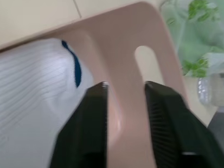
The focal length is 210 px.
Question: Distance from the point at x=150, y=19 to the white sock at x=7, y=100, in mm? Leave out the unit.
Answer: 137

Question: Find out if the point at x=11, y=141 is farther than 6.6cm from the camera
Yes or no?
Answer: yes

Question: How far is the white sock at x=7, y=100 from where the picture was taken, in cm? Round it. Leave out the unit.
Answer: 14

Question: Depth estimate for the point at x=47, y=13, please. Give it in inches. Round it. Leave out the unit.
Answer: 8

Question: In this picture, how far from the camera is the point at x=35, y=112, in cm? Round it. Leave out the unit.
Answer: 15

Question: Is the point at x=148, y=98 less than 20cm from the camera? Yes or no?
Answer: yes

